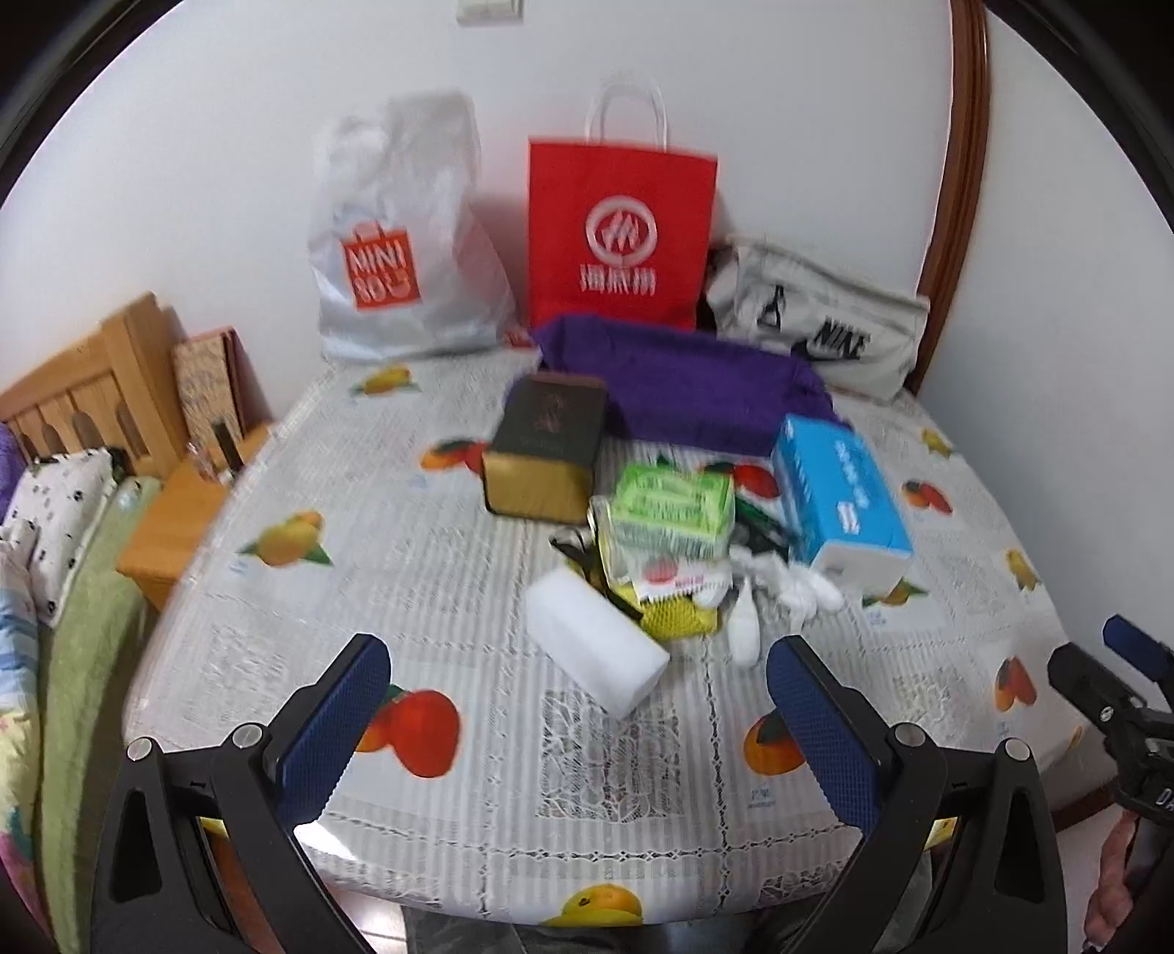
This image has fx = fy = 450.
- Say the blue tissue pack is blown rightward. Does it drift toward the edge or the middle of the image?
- The edge
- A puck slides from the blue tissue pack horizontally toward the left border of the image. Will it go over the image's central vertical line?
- Yes
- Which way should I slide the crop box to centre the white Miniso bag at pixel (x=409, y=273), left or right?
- Left
